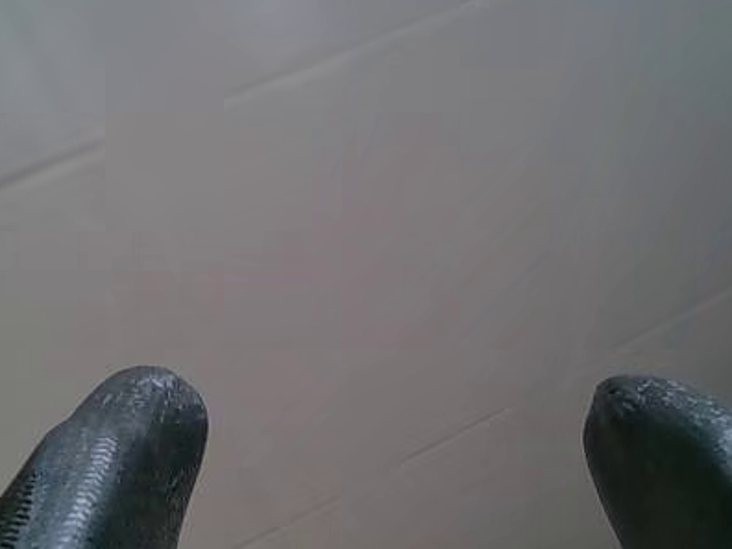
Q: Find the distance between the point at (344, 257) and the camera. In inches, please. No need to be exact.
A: Around 13in
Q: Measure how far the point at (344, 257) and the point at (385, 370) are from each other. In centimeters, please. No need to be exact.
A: Around 9cm
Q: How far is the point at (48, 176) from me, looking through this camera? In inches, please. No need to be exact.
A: Around 10in
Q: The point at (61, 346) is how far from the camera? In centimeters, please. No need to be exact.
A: Around 30cm
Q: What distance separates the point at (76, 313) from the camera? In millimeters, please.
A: Around 290mm
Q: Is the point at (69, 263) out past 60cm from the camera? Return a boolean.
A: False
